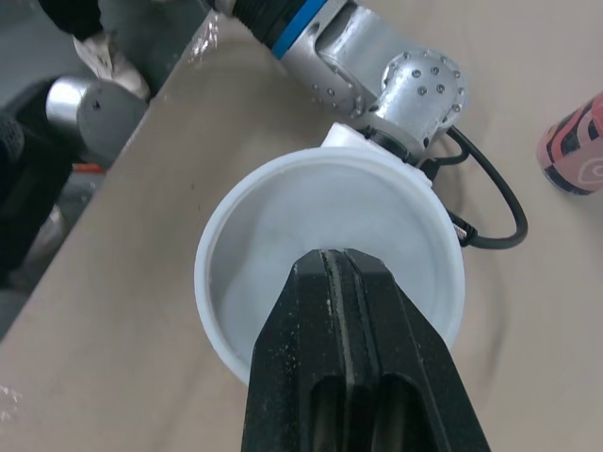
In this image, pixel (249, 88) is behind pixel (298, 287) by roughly 7 inches.
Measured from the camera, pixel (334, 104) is 9 inches away.
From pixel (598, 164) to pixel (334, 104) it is 8 inches.
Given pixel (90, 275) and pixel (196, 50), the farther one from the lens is pixel (196, 50).
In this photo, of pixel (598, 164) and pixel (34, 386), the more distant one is pixel (598, 164).
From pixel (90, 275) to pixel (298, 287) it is 7 inches.
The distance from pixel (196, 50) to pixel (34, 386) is 9 inches.
